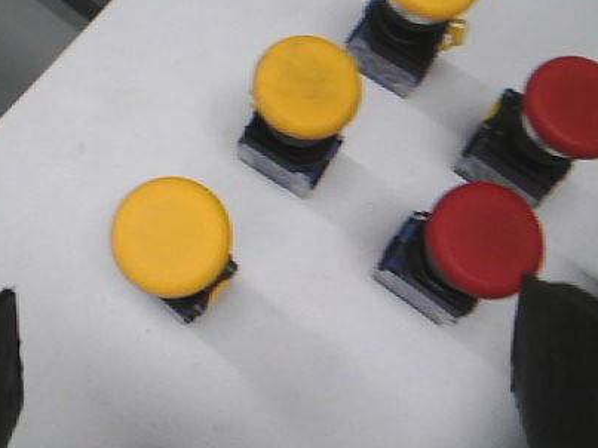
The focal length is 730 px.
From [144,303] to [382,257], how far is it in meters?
0.097

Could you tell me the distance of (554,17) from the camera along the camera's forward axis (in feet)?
1.145

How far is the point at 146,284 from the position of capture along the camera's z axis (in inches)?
8.76

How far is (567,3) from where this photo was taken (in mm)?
352

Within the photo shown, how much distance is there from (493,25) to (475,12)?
0.034 ft

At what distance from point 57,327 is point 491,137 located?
18.6 centimetres

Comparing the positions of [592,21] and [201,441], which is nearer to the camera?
[201,441]

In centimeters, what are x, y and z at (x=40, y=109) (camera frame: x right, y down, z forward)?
(-11.1, -4.9, 30.6)

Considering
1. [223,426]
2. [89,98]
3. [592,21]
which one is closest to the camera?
[223,426]

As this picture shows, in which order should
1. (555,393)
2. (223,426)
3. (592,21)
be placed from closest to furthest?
(555,393), (223,426), (592,21)

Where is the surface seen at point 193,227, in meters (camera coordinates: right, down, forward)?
(-0.033, 0.001, 0.228)

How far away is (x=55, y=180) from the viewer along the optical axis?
11.81 inches

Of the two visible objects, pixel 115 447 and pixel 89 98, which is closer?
pixel 115 447

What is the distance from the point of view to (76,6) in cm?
107.4

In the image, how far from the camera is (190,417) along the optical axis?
286 mm

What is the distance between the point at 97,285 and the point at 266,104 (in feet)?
0.354

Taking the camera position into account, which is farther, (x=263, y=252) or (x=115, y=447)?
(x=263, y=252)

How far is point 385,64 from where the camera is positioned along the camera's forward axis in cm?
31.0

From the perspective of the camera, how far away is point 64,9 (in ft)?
3.663

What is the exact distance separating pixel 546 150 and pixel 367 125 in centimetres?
8.6

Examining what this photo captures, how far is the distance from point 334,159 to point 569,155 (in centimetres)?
9.9

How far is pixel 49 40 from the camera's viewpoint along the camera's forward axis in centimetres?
111.3

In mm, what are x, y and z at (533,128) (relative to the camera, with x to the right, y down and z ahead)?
(81, -33, 255)
